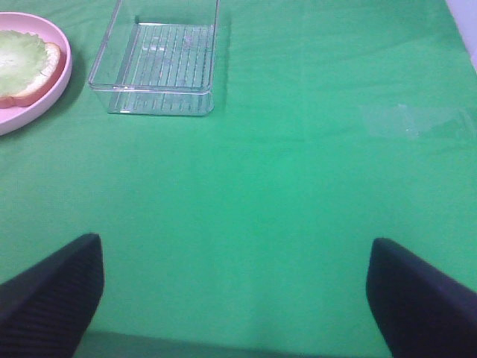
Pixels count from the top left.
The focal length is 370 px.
> What's the along-axis gap between the gripper tips and the bread (inches)? A rough figure will do. Number only.
13
> I'm trying to aim at the bread — tell me the sideways and up/down shift. Give it in inches. A rough figure will do. Number only. Count right and down as positive.
-9, +0
